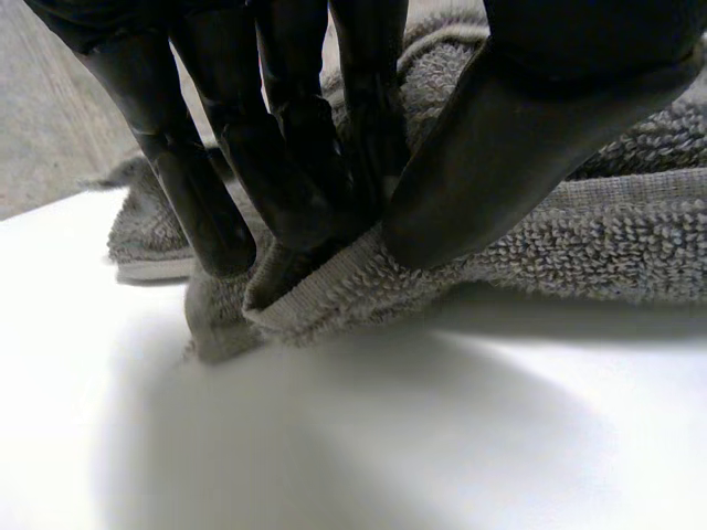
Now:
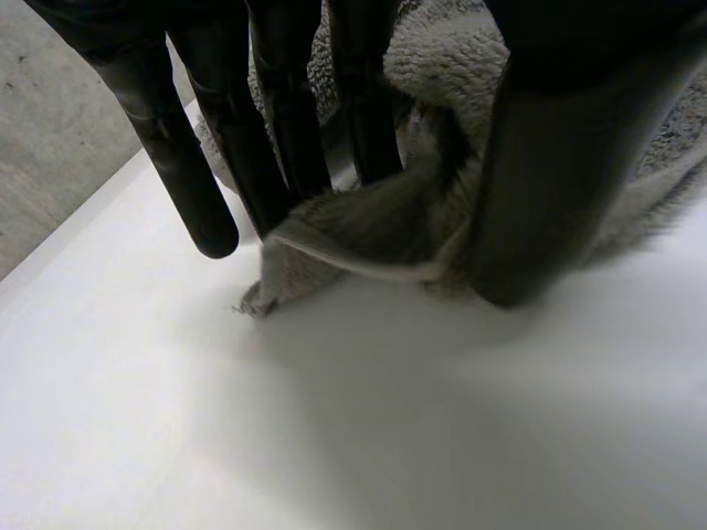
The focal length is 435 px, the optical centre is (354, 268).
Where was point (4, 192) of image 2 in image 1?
[79, 129]
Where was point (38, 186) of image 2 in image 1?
[113, 135]
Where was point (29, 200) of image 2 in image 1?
[98, 145]
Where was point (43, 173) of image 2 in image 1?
[123, 126]
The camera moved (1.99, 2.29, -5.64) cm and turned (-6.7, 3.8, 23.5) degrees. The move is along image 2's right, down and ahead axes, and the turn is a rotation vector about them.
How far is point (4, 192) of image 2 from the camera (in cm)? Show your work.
In image 1: (79, 129)
Lens distortion: small
Without the rotation = (79, 129) rotated by (6.7, -3.8, -23.5) degrees = (-19, 203)
Disparity in x = -19 - 4 = -23 px
Pixels from centre = -19 - 354 = -373 px
Depth = (focal length · move right - pixels from centre · move ahead) / disparity = (435 · 1.99 - (-373) · (-5.64)) / (-23) = (865.65 - 2103.72) / (-23) = -1238.07 / (-23) = 53.8 cm
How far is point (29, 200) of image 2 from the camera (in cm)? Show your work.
In image 1: (98, 145)
Lens distortion: small
Without the rotation = (98, 145) rotated by (6.7, -3.8, -23.5) degrees = (9, 211)
Disparity in x = 9 - 29 = -20 px
Pixels from centre = 9 - 354 = -345 px
Depth = (focal length · move right - pixels from centre · move ahead) / disparity = (435 · 1.99 - (-345) · (-5.64)) / (-20) = (865.65 - 1945.8) / (-20) = -1080.15 / (-20) = 54.0 cm
